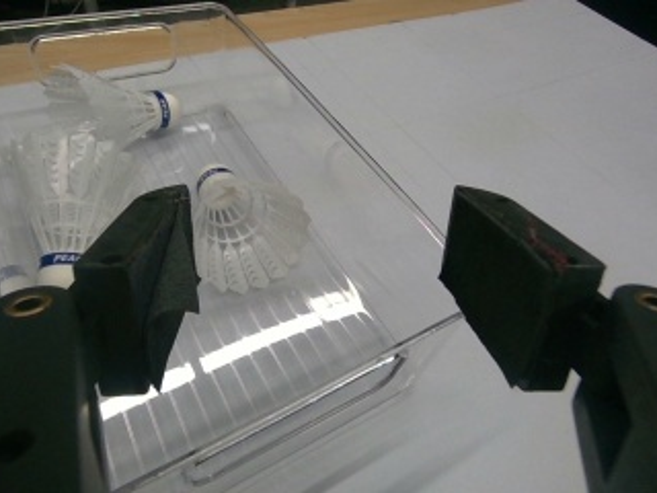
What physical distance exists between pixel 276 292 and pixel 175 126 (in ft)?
0.522

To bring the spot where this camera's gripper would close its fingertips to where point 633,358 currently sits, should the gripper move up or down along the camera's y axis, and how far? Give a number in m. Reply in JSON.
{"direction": "down", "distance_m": 0.020}

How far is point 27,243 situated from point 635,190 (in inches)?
16.90

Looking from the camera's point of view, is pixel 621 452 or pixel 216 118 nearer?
pixel 621 452

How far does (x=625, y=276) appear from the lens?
30.2 centimetres

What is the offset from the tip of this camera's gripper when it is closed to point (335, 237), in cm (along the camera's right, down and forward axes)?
(0.7, -0.1, 16.9)

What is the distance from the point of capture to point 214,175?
0.814 feet

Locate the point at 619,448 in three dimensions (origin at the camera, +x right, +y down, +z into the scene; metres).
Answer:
(0.041, 0.029, 0.066)

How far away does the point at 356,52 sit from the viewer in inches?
17.13

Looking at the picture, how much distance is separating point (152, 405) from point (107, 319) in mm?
140

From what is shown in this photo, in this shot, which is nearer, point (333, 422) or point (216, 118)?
point (333, 422)

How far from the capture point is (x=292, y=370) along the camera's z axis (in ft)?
0.711

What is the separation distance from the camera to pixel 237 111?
0.340m

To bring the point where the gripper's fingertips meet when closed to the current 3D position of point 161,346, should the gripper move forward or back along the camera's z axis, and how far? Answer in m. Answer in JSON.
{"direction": "back", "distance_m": 0.023}

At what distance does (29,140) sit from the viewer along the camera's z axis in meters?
0.200

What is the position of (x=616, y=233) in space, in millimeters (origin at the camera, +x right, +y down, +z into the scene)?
(204, -10, 329)

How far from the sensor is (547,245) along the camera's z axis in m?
0.083

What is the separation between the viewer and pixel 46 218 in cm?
20.1

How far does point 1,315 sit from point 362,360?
181mm

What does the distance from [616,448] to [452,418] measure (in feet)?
0.525

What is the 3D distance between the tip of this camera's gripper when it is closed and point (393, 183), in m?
0.099

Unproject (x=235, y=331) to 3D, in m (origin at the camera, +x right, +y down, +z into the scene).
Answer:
(-0.048, 0.043, 0.224)

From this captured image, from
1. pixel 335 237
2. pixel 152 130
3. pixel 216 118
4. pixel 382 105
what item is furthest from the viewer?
pixel 382 105

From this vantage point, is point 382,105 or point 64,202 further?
point 382,105

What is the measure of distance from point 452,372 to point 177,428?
0.137m

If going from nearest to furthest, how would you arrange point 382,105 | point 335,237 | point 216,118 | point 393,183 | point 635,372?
point 635,372
point 393,183
point 335,237
point 216,118
point 382,105

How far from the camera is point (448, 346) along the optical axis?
243 millimetres
